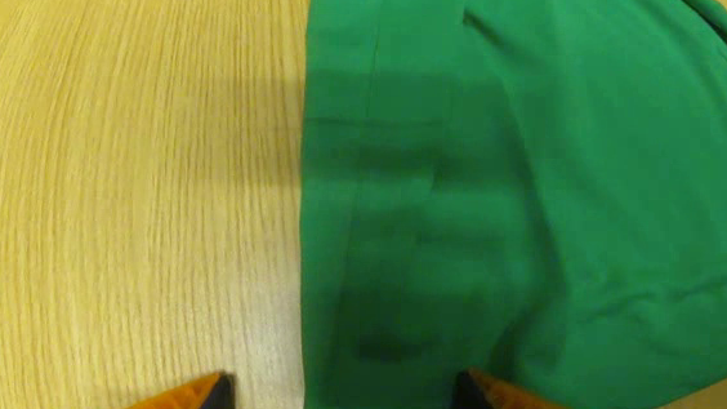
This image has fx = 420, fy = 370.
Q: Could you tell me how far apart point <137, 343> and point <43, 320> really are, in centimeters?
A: 4.5 cm
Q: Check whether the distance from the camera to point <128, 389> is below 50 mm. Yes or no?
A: no
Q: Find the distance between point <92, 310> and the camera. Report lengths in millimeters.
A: 124 mm
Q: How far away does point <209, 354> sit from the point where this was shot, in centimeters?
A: 12.6 cm
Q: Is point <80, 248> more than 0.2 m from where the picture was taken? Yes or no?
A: no
